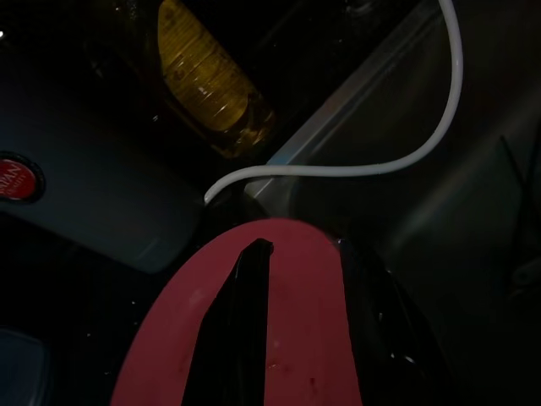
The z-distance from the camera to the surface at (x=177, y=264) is 35 cm.
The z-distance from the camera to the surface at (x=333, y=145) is 38 cm.
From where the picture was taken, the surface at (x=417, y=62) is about 37 cm away.
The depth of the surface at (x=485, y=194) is 42 cm.
